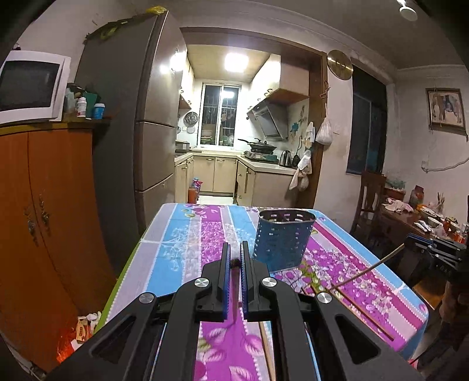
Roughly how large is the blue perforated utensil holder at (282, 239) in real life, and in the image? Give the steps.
Actual size ≈ 16.2 cm
Opposite edges: (278, 271), (288, 208)
Apparent size = √((288 − 278)² + (271 − 208)²) = 64 px
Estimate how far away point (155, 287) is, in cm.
32.4
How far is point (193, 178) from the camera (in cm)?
316.7
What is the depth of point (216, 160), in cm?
318.8
